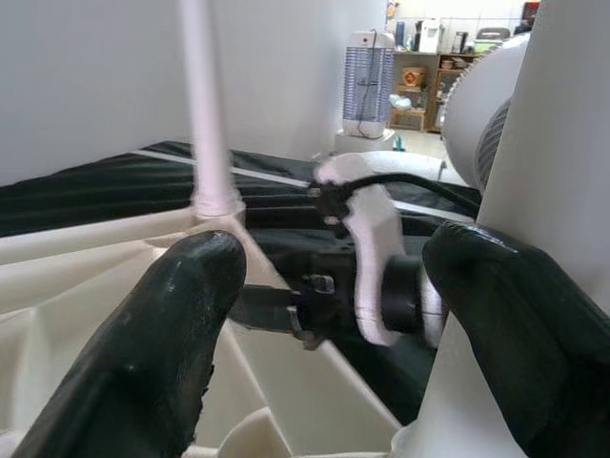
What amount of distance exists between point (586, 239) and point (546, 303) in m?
0.029

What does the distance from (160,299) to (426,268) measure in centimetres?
6.4

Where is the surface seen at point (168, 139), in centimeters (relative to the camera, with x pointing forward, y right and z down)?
(86.8, -31.6, -20.0)

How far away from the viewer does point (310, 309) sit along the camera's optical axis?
22.8 cm

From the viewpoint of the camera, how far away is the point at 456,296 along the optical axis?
0.285ft

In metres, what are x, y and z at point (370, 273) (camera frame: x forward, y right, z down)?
(0.219, 0.033, 0.024)

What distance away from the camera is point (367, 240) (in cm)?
21.4

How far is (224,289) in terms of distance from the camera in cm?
8.5

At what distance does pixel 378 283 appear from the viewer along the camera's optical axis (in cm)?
22.0

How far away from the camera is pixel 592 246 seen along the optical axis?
0.081 meters

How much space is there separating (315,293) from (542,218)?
0.159 metres

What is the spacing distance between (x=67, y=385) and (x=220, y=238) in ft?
0.148

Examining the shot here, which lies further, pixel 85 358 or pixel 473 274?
pixel 473 274

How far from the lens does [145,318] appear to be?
0.061 m

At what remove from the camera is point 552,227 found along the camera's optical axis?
0.278 feet

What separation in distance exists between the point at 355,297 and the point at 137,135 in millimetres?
757

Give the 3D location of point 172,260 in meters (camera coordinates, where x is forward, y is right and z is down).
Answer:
(0.075, -0.026, 0.006)

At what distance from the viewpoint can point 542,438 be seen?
6.5 centimetres
